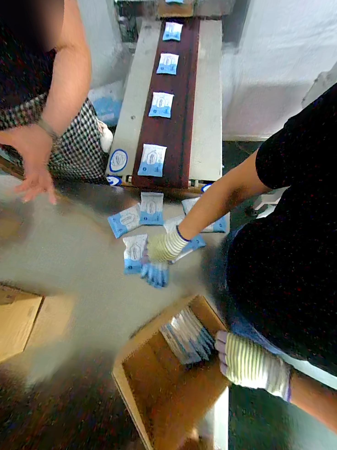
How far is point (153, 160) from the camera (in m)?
0.623
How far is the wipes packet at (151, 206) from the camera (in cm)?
66.0
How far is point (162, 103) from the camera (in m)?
0.735
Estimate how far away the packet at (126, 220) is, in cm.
64.8
